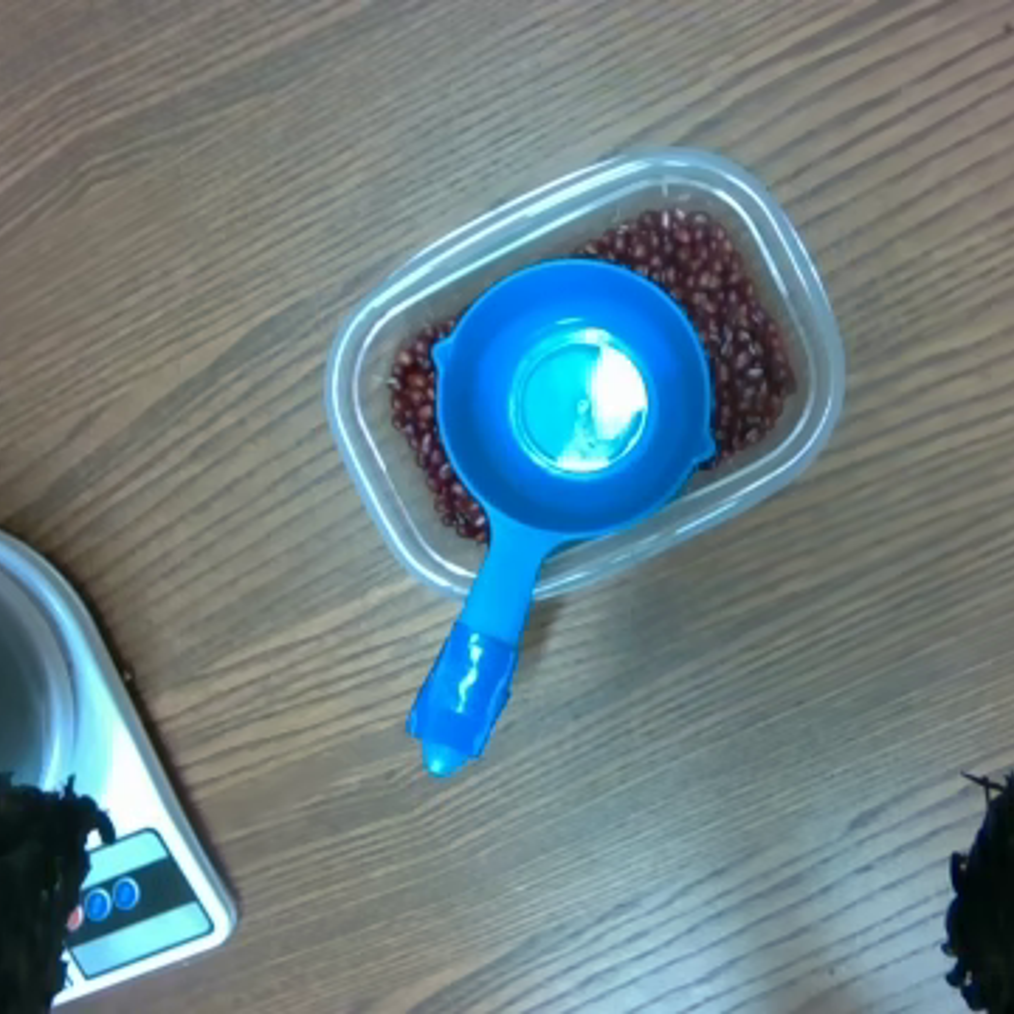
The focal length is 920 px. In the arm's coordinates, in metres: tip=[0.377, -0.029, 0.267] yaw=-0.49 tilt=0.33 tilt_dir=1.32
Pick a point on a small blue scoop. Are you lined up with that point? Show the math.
Small blue scoop: pixel (570, 361)
Where the gripper would land: (585, 544)
Error right in the image ≈ -0.006 m
Error up in the image ≈ 0.058 m
Image right, in the arm's axes = (cos(yaw), sin(yaw)) = (cos(-0.49), sin(-0.49)) = (0.882, -0.471)
Image up, in the arm's axes = (-sin(yaw), cos(yaw)) = (0.471, 0.882)
Move = error right * image right + error up * image up = -0.006 * (0.882, -0.471) + 0.058 * (0.471, 0.882) = (0.022, 0.054) m
Goal = tip + move = (0.377, -0.029) + (0.022, 0.054) = (0.399, 0.025) m
Length of the move = sqrt(0.022^2 + 0.054^2) = 0.058 m
Lined up (within 0.02 m)? 0.058 >= 0.02, so no
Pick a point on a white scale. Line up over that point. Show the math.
White scale: pixel (156, 916)
Where the gripper would land: (585, 544)
Error right in the image ≈ -0.183 m
Error up in the image ≈ -0.175 m
Image right, in the arm's axes = (cos(yaw), sin(yaw)) = (cos(-0.49), sin(-0.49)) = (0.882, -0.471)
Image up, in the arm's axes = (-sin(yaw), cos(yaw)) = (0.471, 0.882)
Move = error right * image right + error up * image up = -0.183 * (0.882, -0.471) + (-0.175) * (0.471, 0.882) = (-0.244, -0.068) m
Goal = tip + move = (0.377, -0.029) + (-0.244, -0.068) = (0.133, -0.097) m
Length of the move = sqrt((-0.244)^2 + (-0.068)^2) = 0.253 m
Lined up before the move (within 0.02 m)? 0.253 >= 0.02, so no
